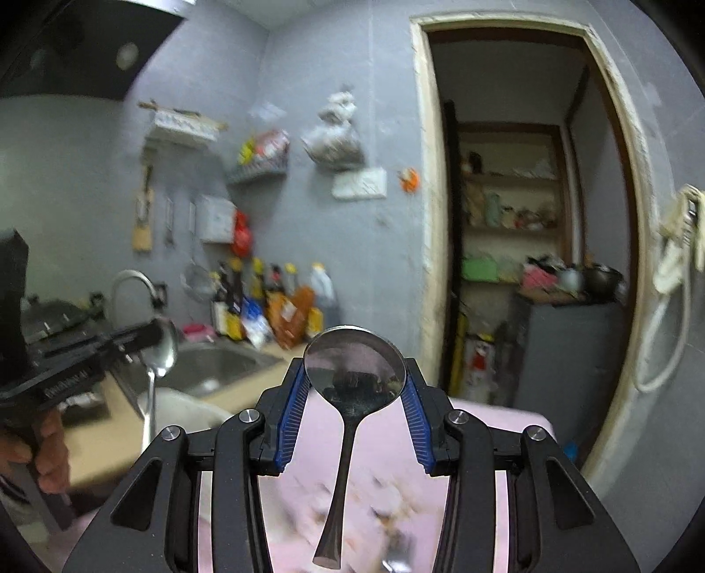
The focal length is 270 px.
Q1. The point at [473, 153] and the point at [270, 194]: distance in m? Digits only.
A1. 1.581

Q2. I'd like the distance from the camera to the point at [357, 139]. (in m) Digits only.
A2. 0.733

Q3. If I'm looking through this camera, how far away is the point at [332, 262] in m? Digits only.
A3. 0.874

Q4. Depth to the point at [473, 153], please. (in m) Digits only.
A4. 1.694

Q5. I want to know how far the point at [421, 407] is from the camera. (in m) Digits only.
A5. 0.082

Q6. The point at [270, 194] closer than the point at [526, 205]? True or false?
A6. True.

